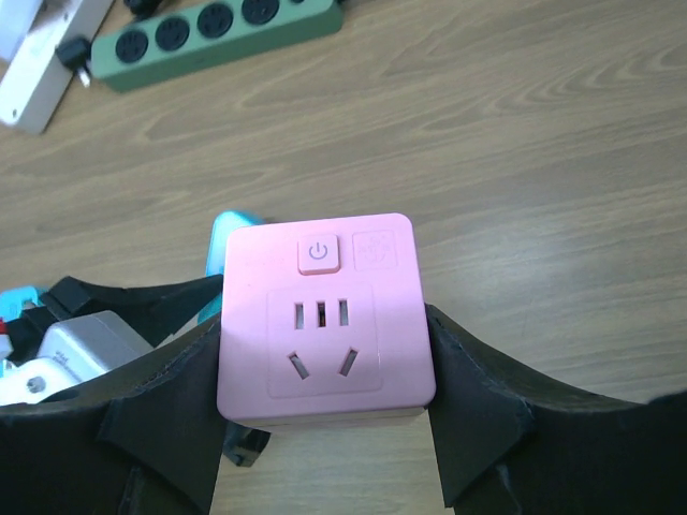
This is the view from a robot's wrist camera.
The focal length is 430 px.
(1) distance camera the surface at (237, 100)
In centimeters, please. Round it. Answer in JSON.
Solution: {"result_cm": 40}
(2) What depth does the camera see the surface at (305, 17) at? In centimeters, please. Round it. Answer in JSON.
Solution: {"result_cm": 36}
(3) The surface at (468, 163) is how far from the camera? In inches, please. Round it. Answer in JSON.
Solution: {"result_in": 13}
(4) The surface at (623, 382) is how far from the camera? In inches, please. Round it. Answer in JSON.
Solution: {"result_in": 11}
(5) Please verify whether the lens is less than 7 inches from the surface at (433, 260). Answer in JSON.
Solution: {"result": false}
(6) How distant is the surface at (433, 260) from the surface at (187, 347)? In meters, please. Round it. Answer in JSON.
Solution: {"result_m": 0.25}
